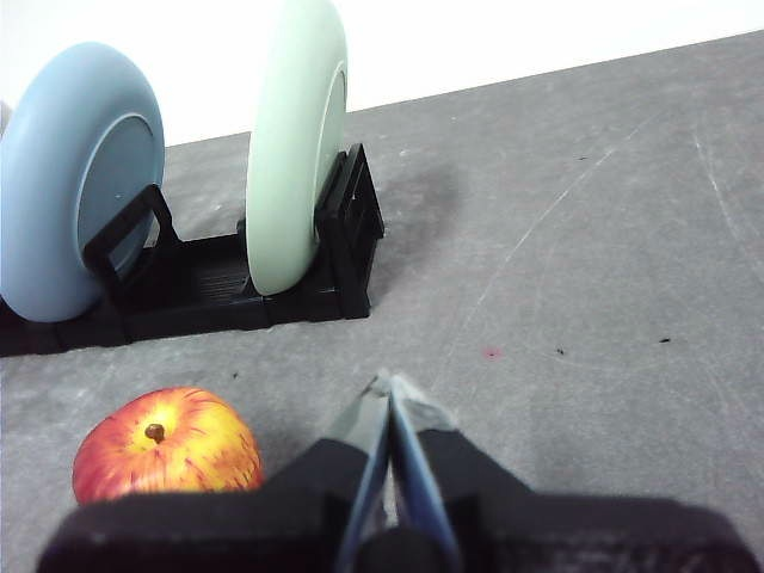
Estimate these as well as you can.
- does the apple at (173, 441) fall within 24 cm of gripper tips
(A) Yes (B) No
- (A)
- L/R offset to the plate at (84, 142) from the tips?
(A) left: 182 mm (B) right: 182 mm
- (A)
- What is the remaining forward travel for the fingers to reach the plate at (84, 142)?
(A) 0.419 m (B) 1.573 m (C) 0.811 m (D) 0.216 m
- (D)
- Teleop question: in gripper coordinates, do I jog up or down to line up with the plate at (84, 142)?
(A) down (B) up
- (B)
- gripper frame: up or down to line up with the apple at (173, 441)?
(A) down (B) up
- (A)
